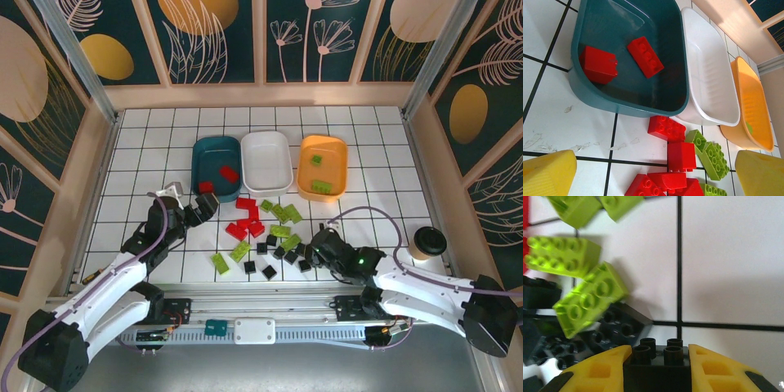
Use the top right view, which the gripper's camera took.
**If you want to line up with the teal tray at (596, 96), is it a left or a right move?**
left

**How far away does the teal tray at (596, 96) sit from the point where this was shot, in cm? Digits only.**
14.9

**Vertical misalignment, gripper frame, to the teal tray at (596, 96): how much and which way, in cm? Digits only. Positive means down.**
-0.8

